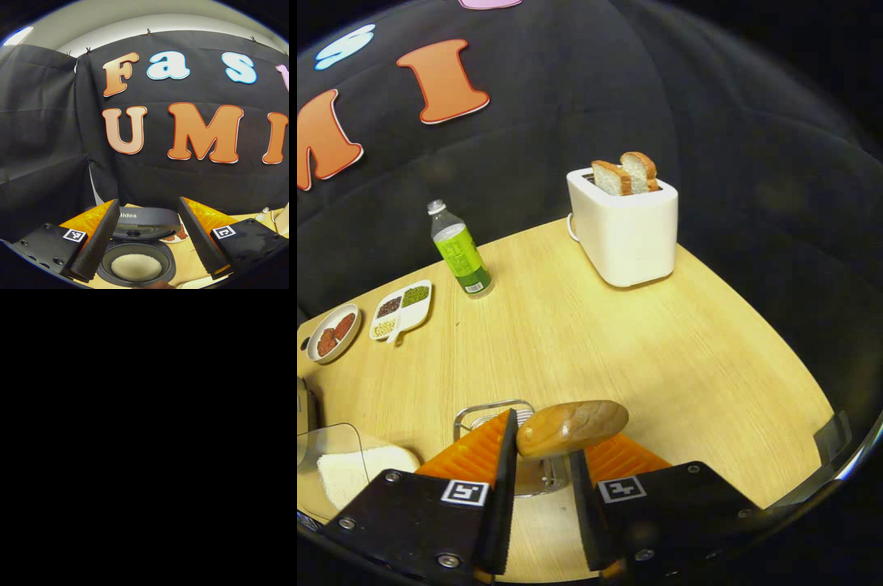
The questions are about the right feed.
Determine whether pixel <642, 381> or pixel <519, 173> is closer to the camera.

pixel <642, 381>

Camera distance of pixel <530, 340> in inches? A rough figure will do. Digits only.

14

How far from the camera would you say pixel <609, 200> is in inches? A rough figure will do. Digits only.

12

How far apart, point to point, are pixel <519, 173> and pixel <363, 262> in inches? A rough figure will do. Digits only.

20

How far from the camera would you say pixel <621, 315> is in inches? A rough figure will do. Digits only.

14

